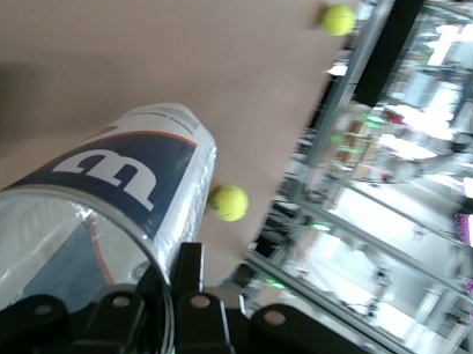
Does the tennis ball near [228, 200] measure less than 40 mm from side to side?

No.

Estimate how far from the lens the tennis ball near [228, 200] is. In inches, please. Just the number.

34.0

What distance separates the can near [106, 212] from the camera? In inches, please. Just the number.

5.0

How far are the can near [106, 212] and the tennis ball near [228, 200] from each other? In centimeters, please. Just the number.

75.1

